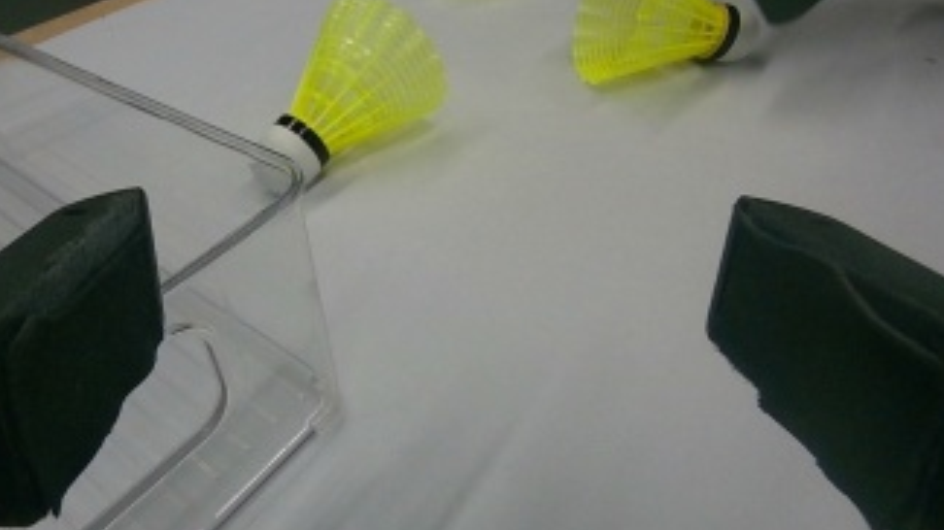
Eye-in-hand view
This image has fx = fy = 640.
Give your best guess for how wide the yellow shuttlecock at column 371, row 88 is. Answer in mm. Approximately 49 mm
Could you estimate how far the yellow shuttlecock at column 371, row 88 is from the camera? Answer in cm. Approximately 25.7 cm
